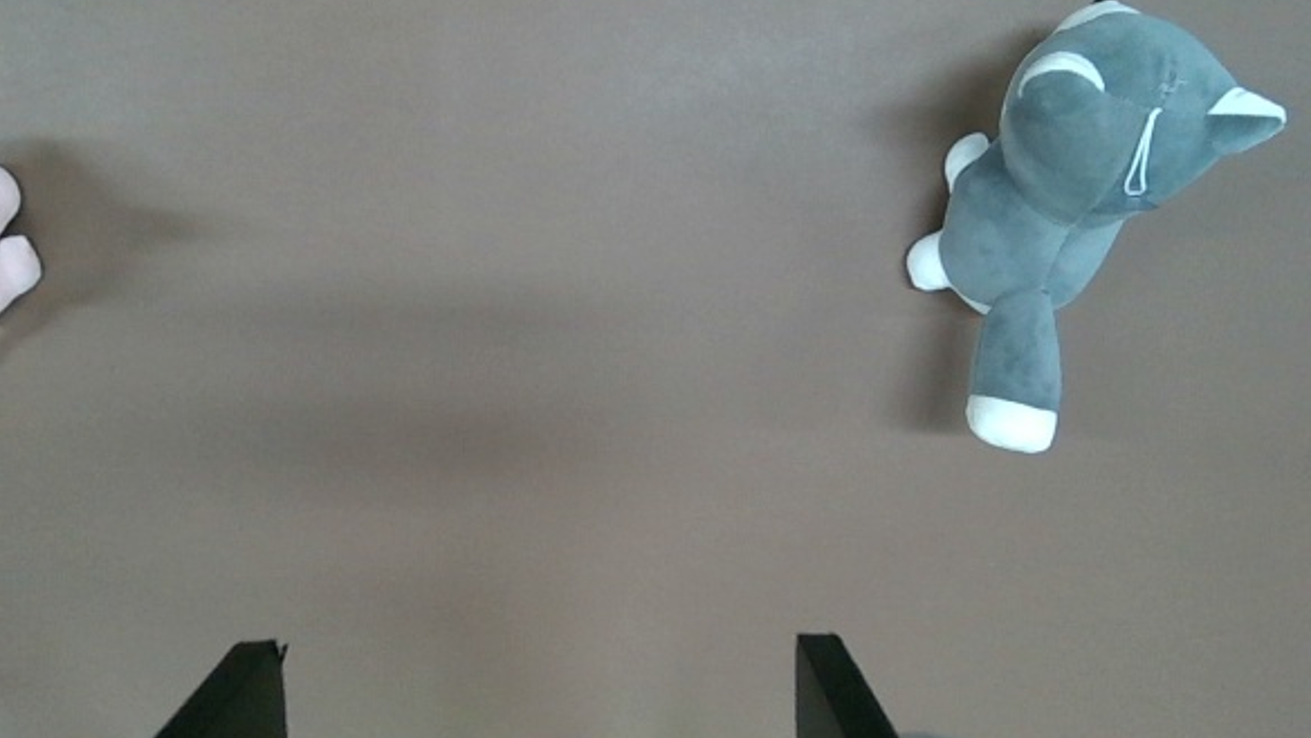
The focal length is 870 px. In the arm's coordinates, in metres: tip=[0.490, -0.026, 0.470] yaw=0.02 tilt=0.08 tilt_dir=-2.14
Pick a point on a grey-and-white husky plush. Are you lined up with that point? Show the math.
Grey-and-white husky plush: pixel (1123, 106)
Where the gripper would land: (604, 298)
Error right in the picture ≈ 0.277 m
Error up in the picture ≈ 0.121 m
Picture right, in the arm's axes = (cos(yaw), sin(yaw)) = (cos(0.02), sin(0.02)) = (1.000, 0.020)
Picture up, in the arm's axes = (-sin(yaw), cos(yaw)) = (-0.020, 1.000)
Move = error right · picture right + error up · picture up = 0.277 · (1.000, 0.020) + 0.121 · (-0.020, 1.000) = (0.275, 0.127) m
New position = tip + move = (0.490, -0.026) + (0.275, 0.127) = (0.765, 0.101) m
Distance to move = √(0.275² + 0.127²) = 0.303 m
Lined up (within 0.02 m)? 0.303 ≥ 0.02, so no
